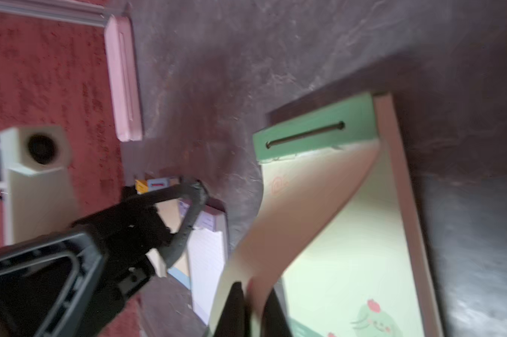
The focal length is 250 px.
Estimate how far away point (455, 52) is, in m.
0.101
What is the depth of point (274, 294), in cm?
8.5
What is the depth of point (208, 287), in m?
0.298
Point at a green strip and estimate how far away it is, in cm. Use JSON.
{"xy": [351, 111], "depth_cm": 11.7}
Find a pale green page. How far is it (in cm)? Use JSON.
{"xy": [349, 286], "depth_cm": 14.1}
